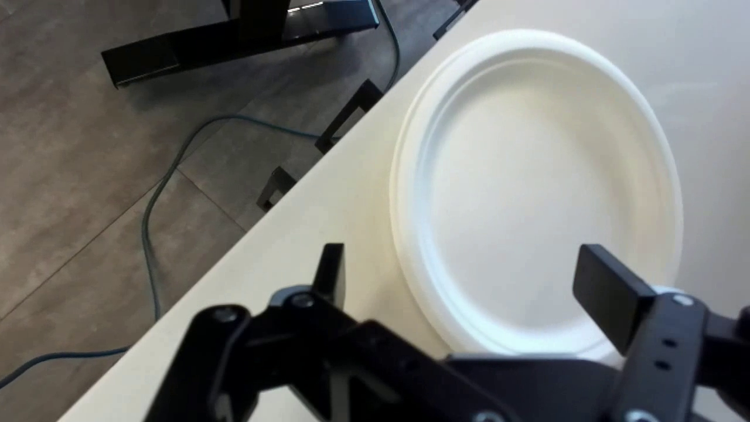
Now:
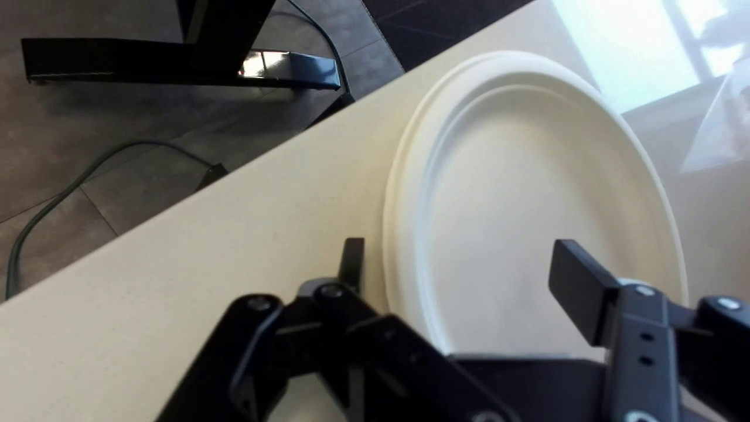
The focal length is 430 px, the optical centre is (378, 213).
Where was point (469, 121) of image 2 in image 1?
[459, 105]
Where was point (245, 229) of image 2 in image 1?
[300, 231]
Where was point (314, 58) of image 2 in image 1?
[348, 2]
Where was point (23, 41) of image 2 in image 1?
[103, 54]
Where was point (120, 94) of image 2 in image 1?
[188, 78]
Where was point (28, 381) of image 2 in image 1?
hidden
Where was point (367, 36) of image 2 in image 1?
out of view
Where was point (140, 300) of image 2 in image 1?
[246, 288]
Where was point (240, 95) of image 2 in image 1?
[288, 54]
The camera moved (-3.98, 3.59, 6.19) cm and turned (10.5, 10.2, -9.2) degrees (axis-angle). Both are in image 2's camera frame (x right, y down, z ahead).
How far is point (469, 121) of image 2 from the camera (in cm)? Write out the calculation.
Match in image 1: (459, 105)
Lens distortion: small
Without the rotation = (459, 105) rotated by (-10.5, -10.2, 9.2) degrees = (390, 195)
Shift in x = 390 - 469 = -79 px
Pixels from centre = 390 - 378 = 12 px
Depth = (focal length * move right - pixels from centre * move ahead) / shift = (430 * (-3.98) - 12 * 6.19) / (-79) = (-1711.4 - 74.28) / (-79) = -1785.68 / (-79) = 22.6 cm
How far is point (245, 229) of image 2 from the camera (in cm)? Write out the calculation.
Match in image 1: (300, 231)
Lens distortion: small
Without the rotation = (300, 231) rotated by (-10.5, -10.2, 9.2) degrees = (206, 294)
Shift in y = 294 - 229 = 65 px
Pixels from centre = 294 - 213 = 81 px
Depth = (focal length * move down - pixels from centre * move ahead) / shift = (430 * 3.59 - 81 * 6.19) / 65 = (1543.7 - 501.39) / 65 = 1042.31 / 65 = 16.0 cm
